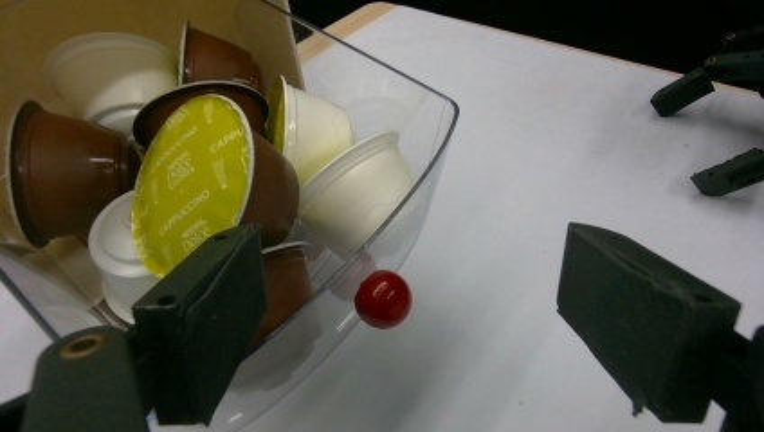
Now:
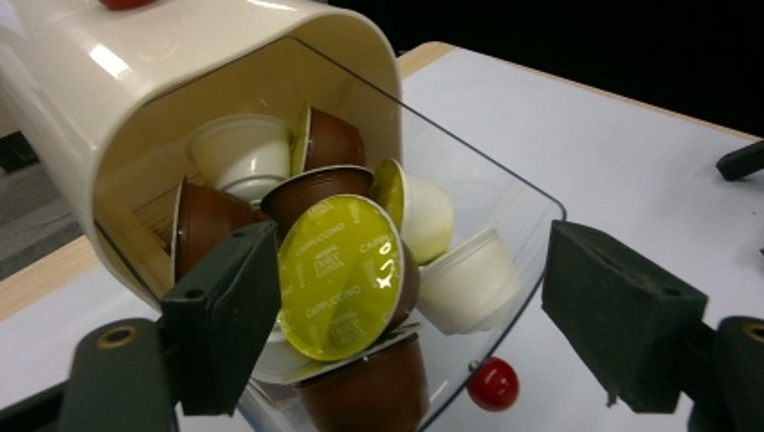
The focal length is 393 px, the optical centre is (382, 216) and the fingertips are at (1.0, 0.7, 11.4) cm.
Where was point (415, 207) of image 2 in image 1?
[302, 123]
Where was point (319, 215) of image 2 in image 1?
[176, 124]
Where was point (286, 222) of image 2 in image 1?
[148, 142]
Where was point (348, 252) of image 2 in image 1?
[199, 156]
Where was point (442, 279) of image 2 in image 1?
[328, 194]
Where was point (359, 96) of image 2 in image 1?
[251, 16]
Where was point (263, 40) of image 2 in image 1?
out of view
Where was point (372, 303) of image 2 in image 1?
[221, 206]
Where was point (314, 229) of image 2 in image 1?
[170, 140]
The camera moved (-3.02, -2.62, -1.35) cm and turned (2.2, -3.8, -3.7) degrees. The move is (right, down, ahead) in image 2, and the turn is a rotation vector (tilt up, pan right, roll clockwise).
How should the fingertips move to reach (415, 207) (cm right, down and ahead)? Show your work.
Match in image 1: (302, 123)
Lens distortion: small
Without the rotation = (302, 123) rotated by (-2.2, 3.8, 3.7) degrees = (335, 136)
Shift in x = 335 - 415 = -80 px
Pixels from centre = 335 - 382 = -47 px
Depth = (focal length · move right - pixels from centre · move ahead) / shift = (393 · (-3.02) - (-47) · (-1.35)) / (-80) = (-1186.86 - 63.45) / (-80) = -1250.31 / (-80) = 15.6 cm
Right of the camera = (x - centre x) · depth / focal length = (415 - 382) · 15.6 / 393 = 1.3 cm
Down from the camera = (y - centre y) · depth / focal length = (207 - 216) · 15.6 / 393 = -0.4 cm
From the fingertips = (right, down, depth) - fingertips = (1.3, -0.4, 15.6) - (1.0, 0.7, 11.4) = (0.3, -1.1, 4.2) cm
If I closed now, would that point be between the fingertips? no
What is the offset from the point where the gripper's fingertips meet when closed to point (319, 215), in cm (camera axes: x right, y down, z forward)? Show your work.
Match in image 1: (176, 124)
Lens distortion: small
Without the rotation = (176, 124) rotated by (-2.2, 3.8, 3.7) degrees = (215, 131)
Shift in x = 215 - 319 = -104 px
Pixels from centre = 215 - 382 = -167 px
Depth = (focal length · move right - pixels from centre · move ahead) / shift = (393 · (-3.02) - (-167) · (-1.35)) / (-104) = (-1186.86 - 225.45) / (-104) = -1412.31 / (-104) = 13.6 cm
Right of the camera = (x - centre x) · depth / focal length = (319 - 382) · 13.6 / 393 = -2.2 cm
Down from the camera = (y - centre y) · depth / focal length = (215 - 216) · 13.6 / 393 = 0.0 cm
From the fingertips = (right, down, depth) - fingertips = (-2.2, 0.0, 13.6) - (1.0, 0.7, 11.4) = (-3.2, -0.7, 2.2) cm
If I closed now, would that point be between the fingertips? no
